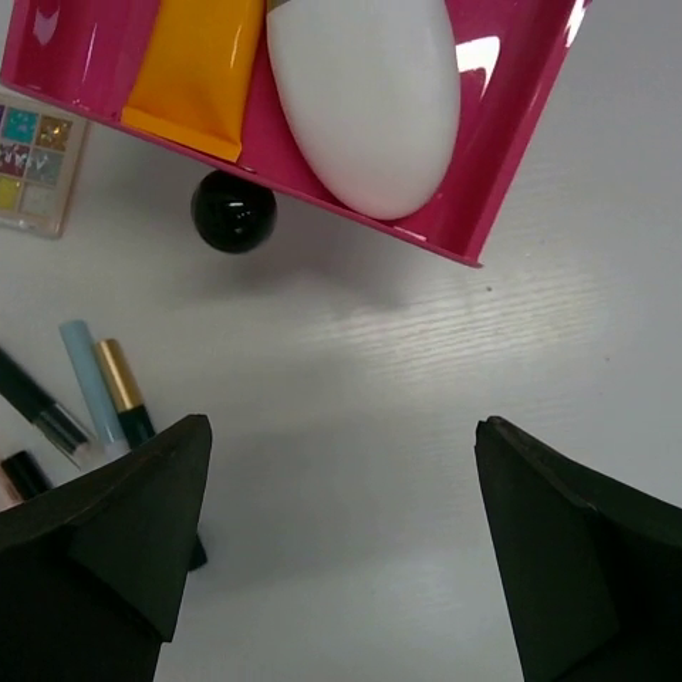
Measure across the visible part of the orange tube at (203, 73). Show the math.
Physical size ≈ 4.0 cm
Edge pixels: (140, 63), (250, 81)
Apparent size = √((250 − 140)² + (81 − 63)²) = 111 px
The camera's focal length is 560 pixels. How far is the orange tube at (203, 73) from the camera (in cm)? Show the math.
Distance = focal length × physical size ÷ apparent size = 560 × 4.0 ÷ 111 = 20.2 cm
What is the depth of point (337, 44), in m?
0.18
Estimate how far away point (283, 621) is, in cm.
30.4
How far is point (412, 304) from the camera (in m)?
0.31
